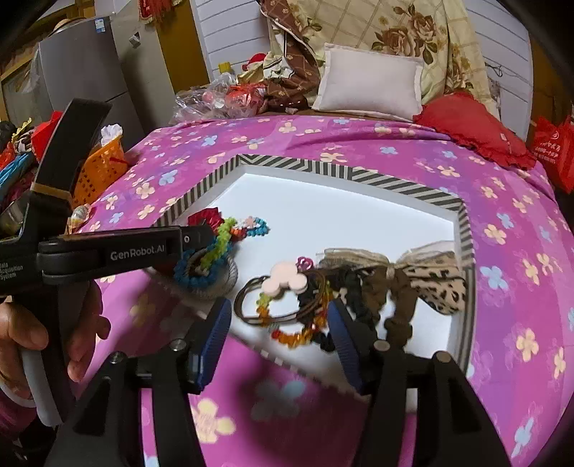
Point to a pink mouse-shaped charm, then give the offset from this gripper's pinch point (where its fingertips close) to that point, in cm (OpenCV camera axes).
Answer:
[283,282], offset (0.4, -0.7, 4.5)

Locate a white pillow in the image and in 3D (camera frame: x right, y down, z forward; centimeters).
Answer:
(370, 83), at (33.0, -57.6, 56.9)

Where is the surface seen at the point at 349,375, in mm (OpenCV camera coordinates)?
(26, 47, 66)

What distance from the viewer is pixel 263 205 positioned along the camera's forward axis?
10.87 inches

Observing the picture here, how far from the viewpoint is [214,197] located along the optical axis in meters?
0.304

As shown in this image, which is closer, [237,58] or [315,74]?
[315,74]

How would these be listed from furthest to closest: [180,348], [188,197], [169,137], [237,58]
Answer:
[237,58] → [169,137] → [188,197] → [180,348]

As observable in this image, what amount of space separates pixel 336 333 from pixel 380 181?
0.685 feet

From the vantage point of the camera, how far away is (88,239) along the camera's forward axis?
7.2cm

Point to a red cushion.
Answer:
[470, 126]

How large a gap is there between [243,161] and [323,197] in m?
0.145

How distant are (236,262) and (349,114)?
702 millimetres

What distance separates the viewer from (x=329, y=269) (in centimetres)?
17.0

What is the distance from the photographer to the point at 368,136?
14.91 inches

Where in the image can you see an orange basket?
[100,172]

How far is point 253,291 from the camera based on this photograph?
0.195 m

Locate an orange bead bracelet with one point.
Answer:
(298, 336)

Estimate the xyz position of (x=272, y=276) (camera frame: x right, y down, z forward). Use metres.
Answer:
(-0.004, 0.026, 0.181)

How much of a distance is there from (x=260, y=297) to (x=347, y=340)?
11.3 cm

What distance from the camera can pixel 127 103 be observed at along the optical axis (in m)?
0.947

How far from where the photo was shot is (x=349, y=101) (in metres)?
0.619

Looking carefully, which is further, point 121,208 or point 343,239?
point 121,208

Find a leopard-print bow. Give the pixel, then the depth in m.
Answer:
(438, 284), 0.136 m
